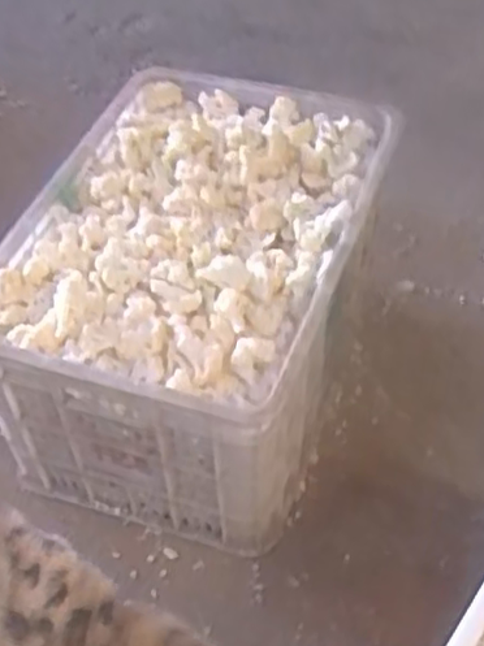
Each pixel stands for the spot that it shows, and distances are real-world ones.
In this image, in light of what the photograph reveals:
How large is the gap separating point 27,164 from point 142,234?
0.576 meters

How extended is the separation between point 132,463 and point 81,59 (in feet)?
3.246

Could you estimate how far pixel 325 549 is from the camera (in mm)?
909

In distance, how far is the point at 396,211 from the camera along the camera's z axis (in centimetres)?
129.3

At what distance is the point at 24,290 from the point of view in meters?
0.836

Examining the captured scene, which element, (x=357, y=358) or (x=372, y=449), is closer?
(x=372, y=449)

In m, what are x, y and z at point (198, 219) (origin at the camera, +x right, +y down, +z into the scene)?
(-0.048, -0.108, 0.914)

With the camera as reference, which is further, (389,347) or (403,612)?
(389,347)

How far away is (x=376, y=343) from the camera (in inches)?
46.01

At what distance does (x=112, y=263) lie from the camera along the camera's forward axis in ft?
2.726

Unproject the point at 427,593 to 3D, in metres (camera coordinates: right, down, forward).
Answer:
(0.210, 0.305, 0.865)

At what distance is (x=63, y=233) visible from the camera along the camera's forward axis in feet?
2.893

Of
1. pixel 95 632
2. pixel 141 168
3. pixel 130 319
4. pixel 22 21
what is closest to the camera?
pixel 95 632

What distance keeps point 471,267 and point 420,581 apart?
540 millimetres

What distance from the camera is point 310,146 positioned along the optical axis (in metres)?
0.994

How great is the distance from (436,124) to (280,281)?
72.4cm

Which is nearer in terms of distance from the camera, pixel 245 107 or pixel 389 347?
pixel 245 107

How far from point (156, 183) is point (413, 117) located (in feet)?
2.212

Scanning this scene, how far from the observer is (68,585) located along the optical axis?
13.38 inches

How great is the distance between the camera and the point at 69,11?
1.645 meters

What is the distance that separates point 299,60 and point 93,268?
88.7 cm

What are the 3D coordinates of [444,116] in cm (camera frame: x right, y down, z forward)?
(34.8, -34.4, 147.2)

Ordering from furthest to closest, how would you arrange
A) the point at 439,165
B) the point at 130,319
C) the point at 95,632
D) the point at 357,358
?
1. the point at 439,165
2. the point at 357,358
3. the point at 130,319
4. the point at 95,632
